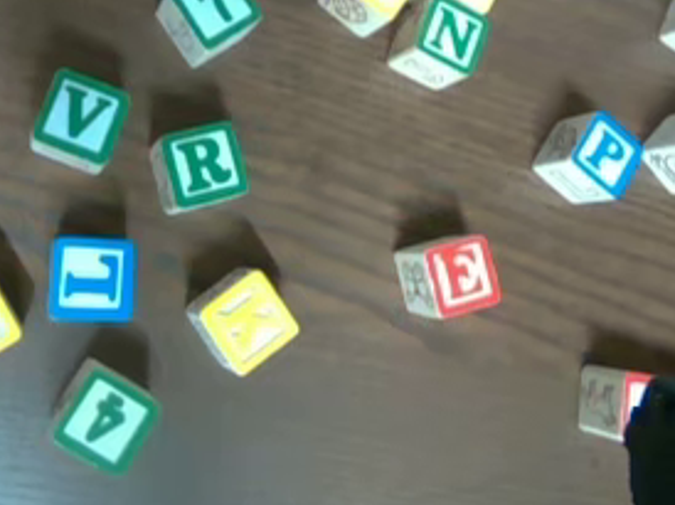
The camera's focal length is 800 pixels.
The yellow cube near x=240, y=316 has a width of 33 millimetres.
The width across the blue-edged block near x=92, y=262 works out to 31 millimetres.
The depth of the yellow cube near x=240, y=316 is 308 millimetres.
